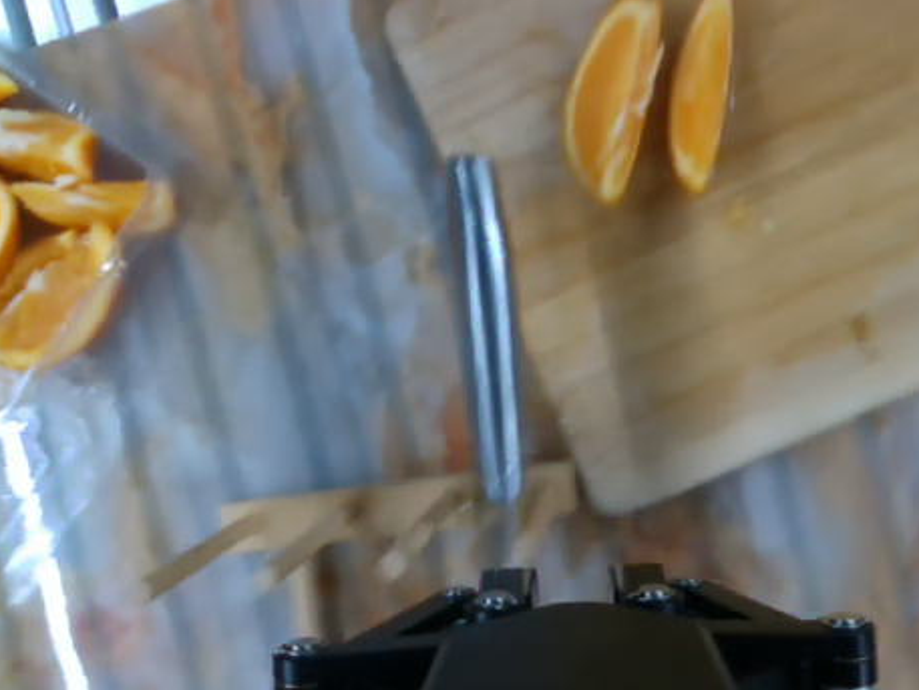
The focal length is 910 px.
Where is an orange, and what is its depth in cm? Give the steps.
Location: (608, 97)
Opposite edges: (571, 85), (645, 105)
Span in pixels = sqrt((645 - 571)**2 + (105 - 85)**2) = 77 px
Physical span ~ 3.2 cm
Depth = focal length * physical span / span in pixels = 910 * 3.2 / 77 = 37.8 cm
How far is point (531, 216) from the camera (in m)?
0.387
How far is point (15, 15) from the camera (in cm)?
41.2
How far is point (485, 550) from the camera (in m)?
0.409
